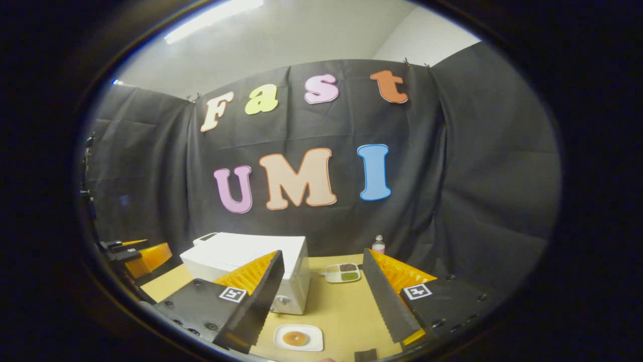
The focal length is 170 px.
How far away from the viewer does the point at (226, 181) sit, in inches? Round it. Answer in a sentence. It's 32 inches away.
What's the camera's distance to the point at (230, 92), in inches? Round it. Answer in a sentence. It's roughly 30 inches from the lens.
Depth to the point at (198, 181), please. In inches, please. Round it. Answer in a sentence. The depth is 33 inches.
